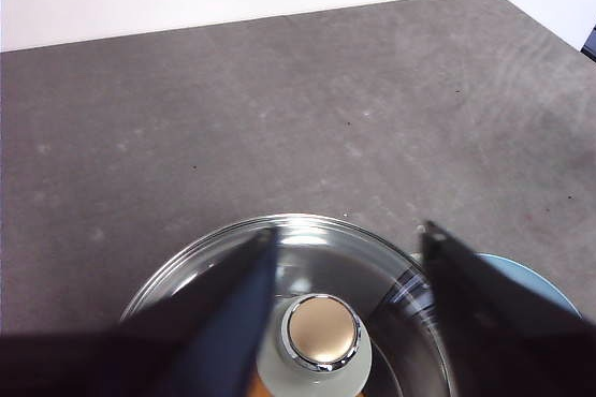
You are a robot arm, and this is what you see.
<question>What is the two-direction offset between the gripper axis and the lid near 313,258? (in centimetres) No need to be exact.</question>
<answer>3 left / 16 down</answer>
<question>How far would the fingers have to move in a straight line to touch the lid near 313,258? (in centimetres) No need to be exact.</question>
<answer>28</answer>
